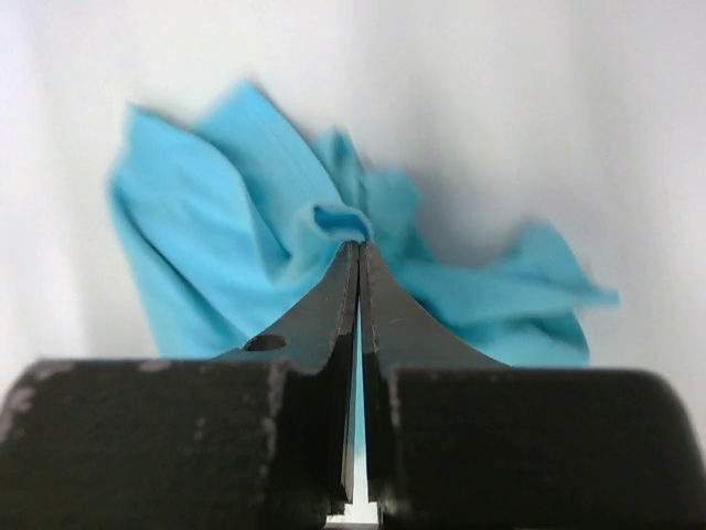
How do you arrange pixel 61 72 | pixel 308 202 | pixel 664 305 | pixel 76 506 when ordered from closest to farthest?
pixel 76 506
pixel 664 305
pixel 308 202
pixel 61 72

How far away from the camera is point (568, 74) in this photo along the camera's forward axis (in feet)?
0.777

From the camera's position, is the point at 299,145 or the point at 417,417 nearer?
the point at 417,417

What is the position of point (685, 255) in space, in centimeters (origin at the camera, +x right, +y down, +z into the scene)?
(16.6, -0.6, 21.6)

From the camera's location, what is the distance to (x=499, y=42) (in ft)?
0.827

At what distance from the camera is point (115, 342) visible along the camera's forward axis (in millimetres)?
392

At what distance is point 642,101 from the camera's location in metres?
0.223

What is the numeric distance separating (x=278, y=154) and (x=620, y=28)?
0.717 feet

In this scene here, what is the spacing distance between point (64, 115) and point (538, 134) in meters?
0.435

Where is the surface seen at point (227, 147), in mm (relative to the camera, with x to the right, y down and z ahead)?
(-100, -92, 329)

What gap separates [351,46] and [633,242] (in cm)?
21.3

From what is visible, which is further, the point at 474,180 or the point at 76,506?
the point at 474,180

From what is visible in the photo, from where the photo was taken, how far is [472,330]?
26.5 cm

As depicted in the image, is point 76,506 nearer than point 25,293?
Yes

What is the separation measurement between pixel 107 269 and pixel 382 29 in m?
0.315

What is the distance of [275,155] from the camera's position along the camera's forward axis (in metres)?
0.311

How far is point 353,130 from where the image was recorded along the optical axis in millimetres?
291

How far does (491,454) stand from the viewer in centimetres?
3.6

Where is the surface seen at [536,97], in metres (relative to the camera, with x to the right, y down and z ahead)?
(0.102, -0.097, 0.244)

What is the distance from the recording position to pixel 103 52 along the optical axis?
1.297 ft

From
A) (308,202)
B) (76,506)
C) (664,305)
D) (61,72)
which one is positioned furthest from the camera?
(61,72)

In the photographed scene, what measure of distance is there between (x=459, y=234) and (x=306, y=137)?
13.0 centimetres

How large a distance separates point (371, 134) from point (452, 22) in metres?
0.083
